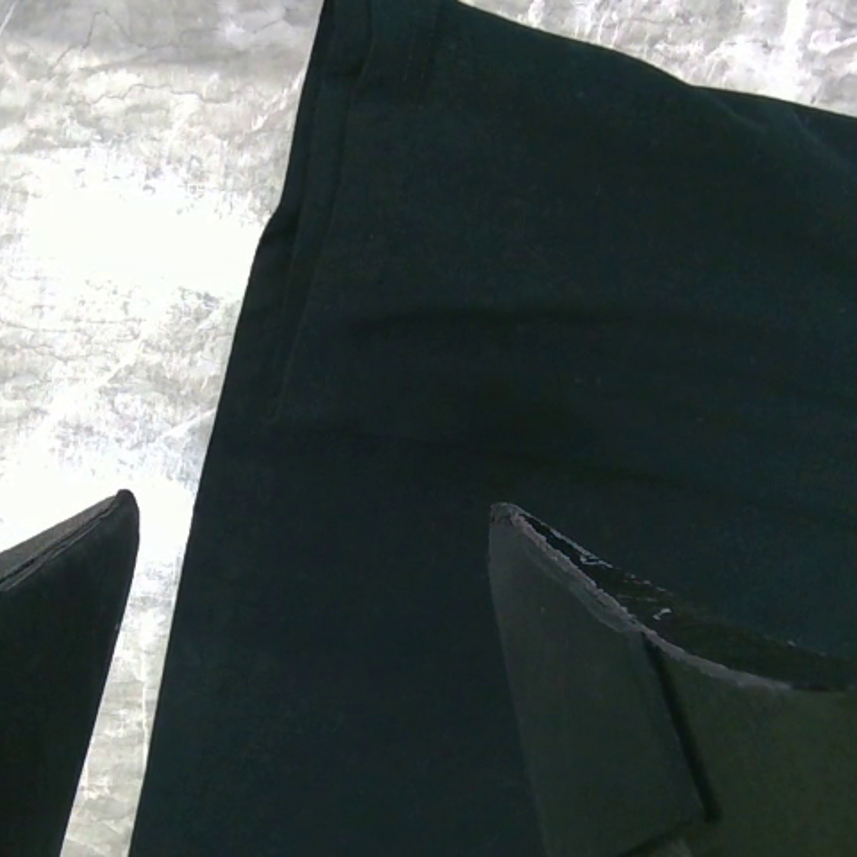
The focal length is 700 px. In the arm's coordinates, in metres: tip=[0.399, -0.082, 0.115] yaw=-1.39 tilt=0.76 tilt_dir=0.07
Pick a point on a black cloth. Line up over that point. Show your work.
Black cloth: pixel (588, 290)
Going straight down, the gripper lands at: (296, 447)
Offset right in the image ≈ 0.100 m
Offset up in the image ≈ 0.056 m
Image right, in the arm's axes = (cos(yaw), sin(yaw)) = (cos(-1.39), sin(-1.39)) = (0.180, -0.984)
Image up, in the arm's axes = (-sin(yaw), cos(yaw)) = (0.984, 0.180)
Move = offset right · image right + offset up · image up = 0.100 · (0.180, -0.984) + 0.056 · (0.984, 0.180) = (0.073, -0.088) m
New position = tip + move = (0.399, -0.082) + (0.073, -0.088) = (0.472, -0.170) m
Length of the move = √(0.073² + (-0.088)²) = 0.114 m
Already lined up (within 0.02 m)? 0.114 ≥ 0.02, so no
